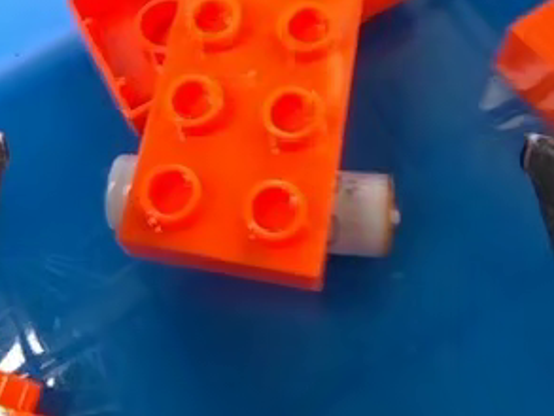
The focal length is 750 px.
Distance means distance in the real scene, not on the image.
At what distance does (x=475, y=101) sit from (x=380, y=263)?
40mm

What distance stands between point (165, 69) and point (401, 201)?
0.052m

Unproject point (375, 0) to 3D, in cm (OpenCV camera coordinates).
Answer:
(2.0, -4.1, 15.0)

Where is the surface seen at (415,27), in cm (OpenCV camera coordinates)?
(2.9, -3.9, 16.2)

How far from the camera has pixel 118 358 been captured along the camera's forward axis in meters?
0.139

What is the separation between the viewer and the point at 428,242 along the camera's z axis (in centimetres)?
14.5

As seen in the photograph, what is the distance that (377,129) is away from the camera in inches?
6.06

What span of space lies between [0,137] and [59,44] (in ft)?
0.226

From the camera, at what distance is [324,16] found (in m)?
0.130

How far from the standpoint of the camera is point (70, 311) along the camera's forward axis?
5.58 inches

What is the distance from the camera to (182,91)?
12.6 cm

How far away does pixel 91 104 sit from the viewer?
157 mm

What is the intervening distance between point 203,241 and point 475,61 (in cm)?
7.5

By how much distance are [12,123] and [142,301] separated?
0.050 meters

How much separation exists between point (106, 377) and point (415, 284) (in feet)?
0.191

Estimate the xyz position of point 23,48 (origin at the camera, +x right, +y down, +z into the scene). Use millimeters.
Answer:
(-55, -35, 155)

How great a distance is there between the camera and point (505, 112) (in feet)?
0.511

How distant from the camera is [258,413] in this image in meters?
0.136
